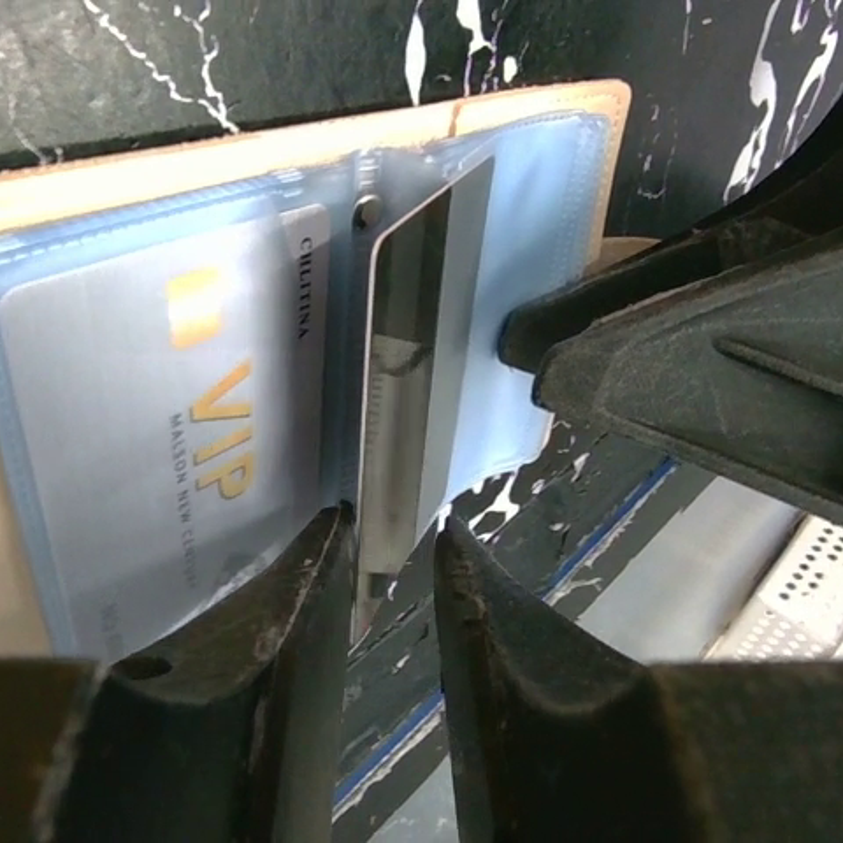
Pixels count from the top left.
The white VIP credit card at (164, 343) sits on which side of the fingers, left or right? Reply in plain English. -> With the gripper as reference, the white VIP credit card at (164, 343) sits to the left.
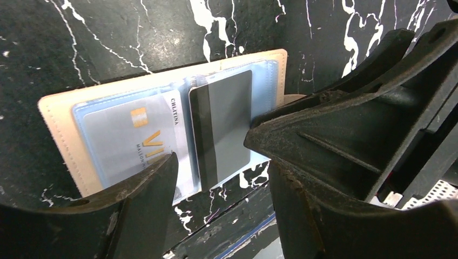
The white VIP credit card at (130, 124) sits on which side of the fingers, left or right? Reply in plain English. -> With the gripper as reference, the white VIP credit card sits to the left.
